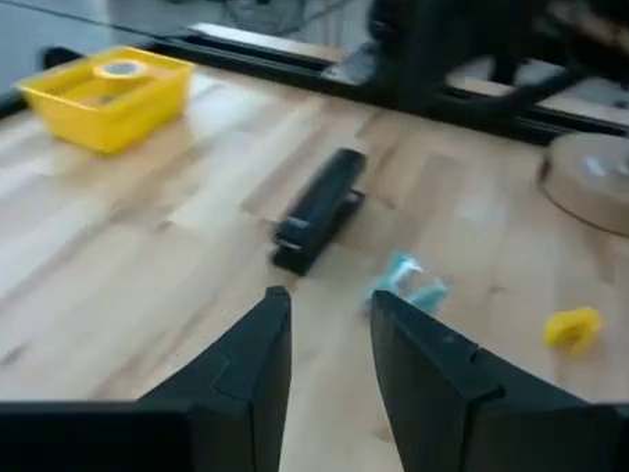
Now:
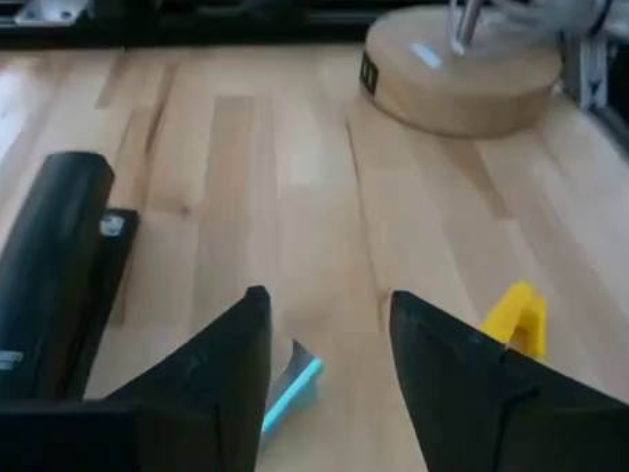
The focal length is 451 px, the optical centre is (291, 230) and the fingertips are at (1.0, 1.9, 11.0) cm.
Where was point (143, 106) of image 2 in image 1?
[382, 144]
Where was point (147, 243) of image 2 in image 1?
[365, 213]
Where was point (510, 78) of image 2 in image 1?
out of view
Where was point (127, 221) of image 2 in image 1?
[358, 198]
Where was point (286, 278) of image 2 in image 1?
[437, 258]
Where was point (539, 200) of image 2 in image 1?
out of view
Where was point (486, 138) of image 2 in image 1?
[623, 236]
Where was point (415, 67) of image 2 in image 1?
[581, 171]
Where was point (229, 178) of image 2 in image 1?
[423, 199]
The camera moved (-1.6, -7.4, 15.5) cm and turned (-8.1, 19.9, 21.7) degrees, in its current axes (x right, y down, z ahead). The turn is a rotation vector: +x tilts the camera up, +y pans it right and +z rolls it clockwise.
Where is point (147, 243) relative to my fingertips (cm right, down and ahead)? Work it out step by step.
In image 1: (365, 213)
Lens distortion: small
Corrected for the turn = (365, 213) rotated by (8.1, -19.9, -21.7) degrees = (186, 152)
Disparity in y = 152 − 243 = -91 px
Pixels from centre = 152 − 230 = -78 px
Depth = (focal length × move down − pixels from centre × move ahead) / disparity = (451 × (-7.4) − (-78) × 15.5) / (-91) = (-3337.4 − (-1209)) / (-91) = -2128.4 / (-91) = 23.4 cm
Right of the camera = (x − centre x) × depth / focal length = (147 − 291) × 23.4 / 451 = -7.5 cm
Down from the camera = (y − centre y) × depth / focal length = (243 − 230) × 23.4 / 451 = 0.7 cm
From the fingertips = (right, down, depth) − fingertips = (-7.5, 0.7, 23.4) − (1.0, 1.9, 11.0) = (-8.5, -1.2, 12.4) cm
Would closing now pinch that exact spot? no
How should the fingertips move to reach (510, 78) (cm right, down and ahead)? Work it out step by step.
In image 1: out of view, so can't triangulate
Depth by eye ≈ 30.3 cm
Right of the camera ≈ 14.9 cm
Down from the camera ≈ -10.3 cm
From the fingertips = (right, down, depth) − fingertips = (14.9, -10.3, 30.3) − (1.0, 1.9, 11.0) = (13.9, -12.2, 19.3) cm
Would closing now pinch that exact spot? no
